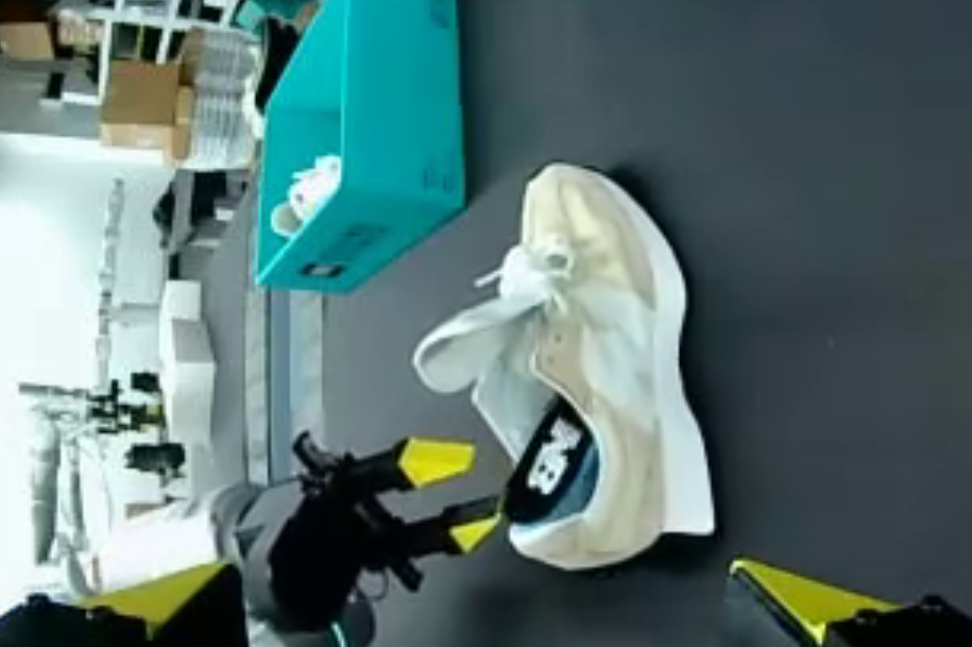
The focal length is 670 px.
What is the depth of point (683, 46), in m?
0.436
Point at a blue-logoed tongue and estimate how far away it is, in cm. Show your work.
Location: (552, 482)
Edges: (532, 524), (582, 424)
Span in the image = √((582 − 532)² + (524 − 424)²) = 112 px
Actual span ≈ 6.7 cm
Distance = focal length × actual span ÷ span in the image = 670 × 6.7 ÷ 112 = 40.1 cm
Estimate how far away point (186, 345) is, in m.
2.153
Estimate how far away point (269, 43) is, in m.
1.664
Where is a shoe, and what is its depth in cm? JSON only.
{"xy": [565, 358], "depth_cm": 38.6}
